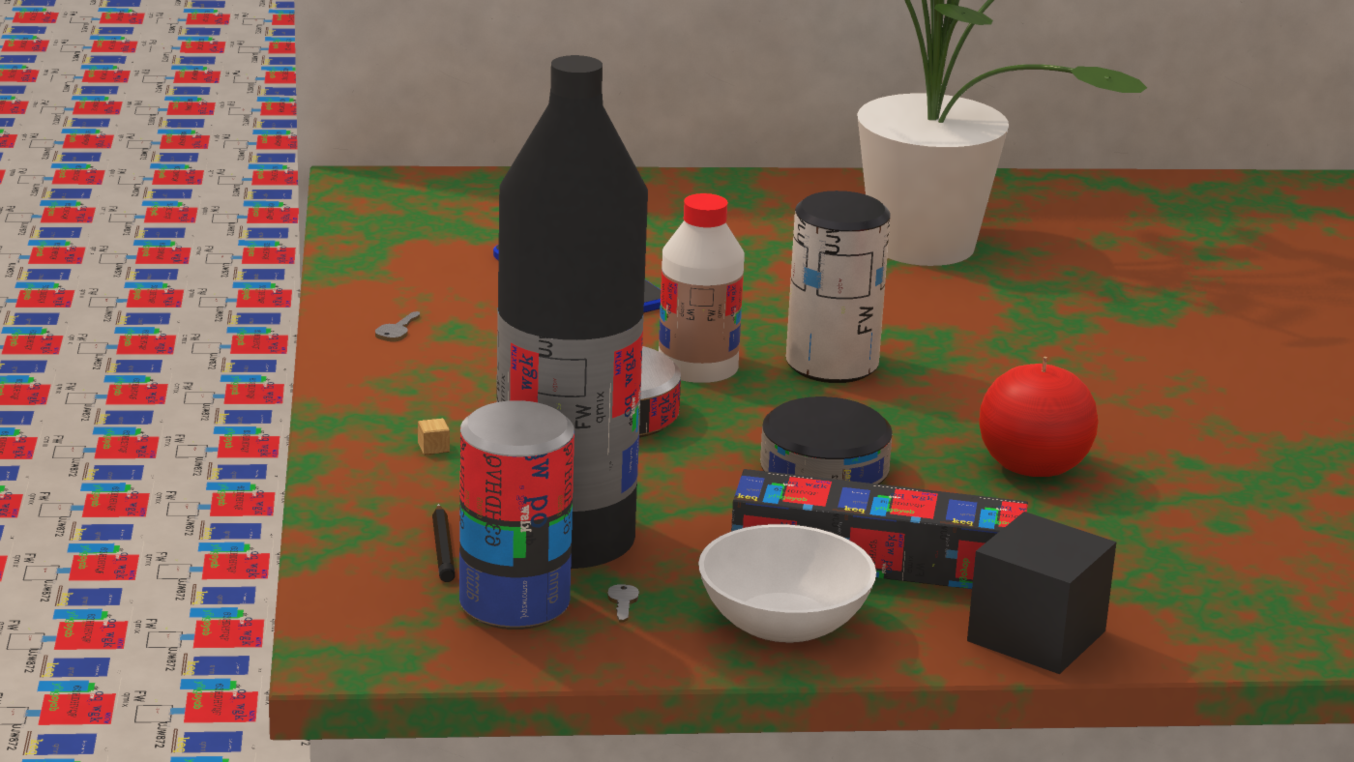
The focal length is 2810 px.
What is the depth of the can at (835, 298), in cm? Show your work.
True size: about 13.4 cm
Edge pixels: (829, 382), (844, 191)
Size in the image = sqrt((844 - 829)^2 + (382 - 191)^2) = 192 px
Distance from the camera = focal length * true size / size in the image = 2810 * 13.4 / 192 = 196.1 cm
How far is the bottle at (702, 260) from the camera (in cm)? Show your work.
True size: about 13.3 cm
Edge pixels: (697, 382), (706, 194)
Size in the image = sqrt((706 - 697)^2 + (382 - 194)^2) = 188 px
Distance from the camera = focal length * true size / size in the image = 2810 * 13.3 / 188 = 198.8 cm
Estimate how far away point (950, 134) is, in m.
2.131
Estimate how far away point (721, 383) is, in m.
1.967
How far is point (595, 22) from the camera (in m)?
2.272
